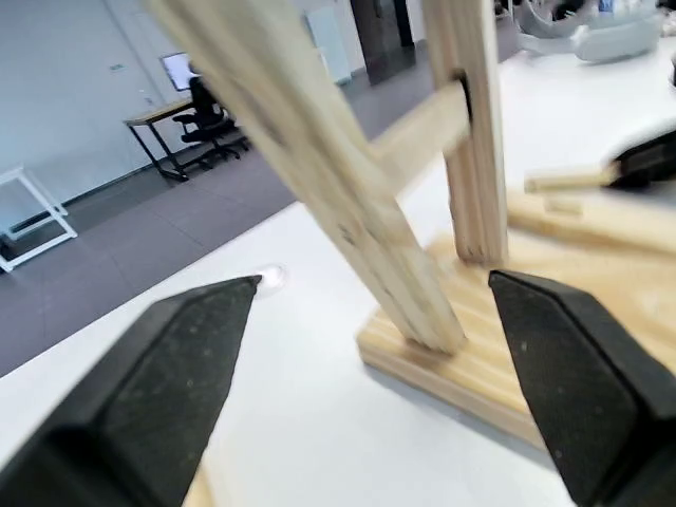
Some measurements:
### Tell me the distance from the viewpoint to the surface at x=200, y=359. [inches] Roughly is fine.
Roughly 3 inches from the viewpoint.

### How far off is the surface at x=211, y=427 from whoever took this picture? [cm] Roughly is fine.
It's roughly 7 centimeters from the lens.

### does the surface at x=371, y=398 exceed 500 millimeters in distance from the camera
no

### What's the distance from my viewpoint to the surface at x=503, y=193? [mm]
Close to 205 millimeters.

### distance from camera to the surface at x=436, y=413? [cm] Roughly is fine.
About 19 centimeters from the camera.

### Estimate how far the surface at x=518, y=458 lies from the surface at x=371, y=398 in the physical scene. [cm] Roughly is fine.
About 9 centimeters apart.

